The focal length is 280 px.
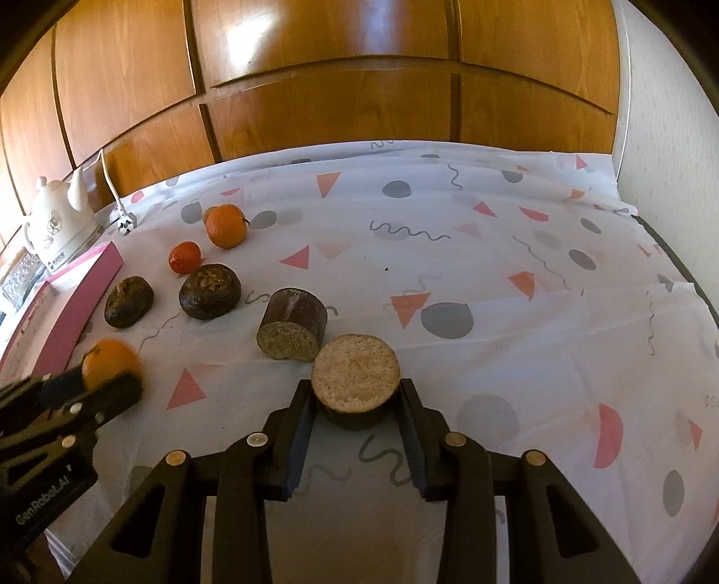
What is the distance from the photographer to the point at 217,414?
0.118m

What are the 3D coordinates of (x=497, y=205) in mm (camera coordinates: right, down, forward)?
(149, -111, 241)

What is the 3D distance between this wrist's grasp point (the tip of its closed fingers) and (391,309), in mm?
53

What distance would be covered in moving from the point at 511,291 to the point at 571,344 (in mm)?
54

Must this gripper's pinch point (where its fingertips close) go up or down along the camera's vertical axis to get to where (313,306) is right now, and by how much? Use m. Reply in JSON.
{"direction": "up", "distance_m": 0.040}

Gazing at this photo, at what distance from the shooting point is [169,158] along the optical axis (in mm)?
350

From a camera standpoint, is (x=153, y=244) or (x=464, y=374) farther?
(x=153, y=244)

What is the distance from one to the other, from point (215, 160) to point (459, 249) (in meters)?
0.413

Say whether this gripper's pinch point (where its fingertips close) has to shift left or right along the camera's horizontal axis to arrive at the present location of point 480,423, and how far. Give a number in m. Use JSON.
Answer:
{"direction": "right", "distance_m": 0.055}

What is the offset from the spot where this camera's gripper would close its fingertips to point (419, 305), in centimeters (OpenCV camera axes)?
(3.8, -4.1, 3.0)

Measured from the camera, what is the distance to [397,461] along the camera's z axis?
0.100m

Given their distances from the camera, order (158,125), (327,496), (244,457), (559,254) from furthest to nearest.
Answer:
(158,125)
(559,254)
(327,496)
(244,457)

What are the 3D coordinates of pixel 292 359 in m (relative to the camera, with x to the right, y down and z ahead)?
(-0.031, 0.024, 0.139)

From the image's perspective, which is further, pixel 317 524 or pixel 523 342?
pixel 523 342

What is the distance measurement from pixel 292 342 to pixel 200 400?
6.0 centimetres

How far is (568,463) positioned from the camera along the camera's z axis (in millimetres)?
82

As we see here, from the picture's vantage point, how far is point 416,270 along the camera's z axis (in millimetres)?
182

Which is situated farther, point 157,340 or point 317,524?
point 157,340

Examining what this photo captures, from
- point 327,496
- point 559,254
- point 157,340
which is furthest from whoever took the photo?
point 559,254

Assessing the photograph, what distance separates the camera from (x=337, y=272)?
7.36 inches

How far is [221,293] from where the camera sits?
6.24 inches

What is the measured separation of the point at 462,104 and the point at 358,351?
1.389 feet

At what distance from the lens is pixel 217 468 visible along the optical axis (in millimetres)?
68

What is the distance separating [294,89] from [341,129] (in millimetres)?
99

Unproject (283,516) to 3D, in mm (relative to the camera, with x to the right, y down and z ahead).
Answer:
(-27, 79, 84)

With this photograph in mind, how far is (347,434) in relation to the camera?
0.110 m

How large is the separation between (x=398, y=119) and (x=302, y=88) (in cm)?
15.2
